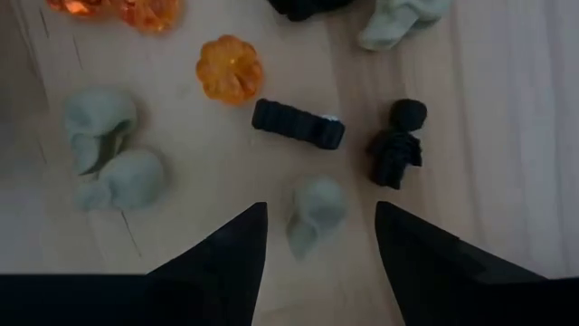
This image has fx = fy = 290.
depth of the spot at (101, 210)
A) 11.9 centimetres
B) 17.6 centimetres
A
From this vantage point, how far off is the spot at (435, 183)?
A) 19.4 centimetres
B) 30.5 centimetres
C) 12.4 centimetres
C
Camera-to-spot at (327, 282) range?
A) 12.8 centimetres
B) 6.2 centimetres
A
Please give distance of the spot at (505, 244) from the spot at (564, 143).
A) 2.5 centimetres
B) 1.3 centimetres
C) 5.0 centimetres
C
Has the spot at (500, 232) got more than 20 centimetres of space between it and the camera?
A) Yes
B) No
B
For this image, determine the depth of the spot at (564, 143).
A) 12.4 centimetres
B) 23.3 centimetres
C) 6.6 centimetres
A
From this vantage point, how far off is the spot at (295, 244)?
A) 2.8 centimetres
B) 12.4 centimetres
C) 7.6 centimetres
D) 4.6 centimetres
B
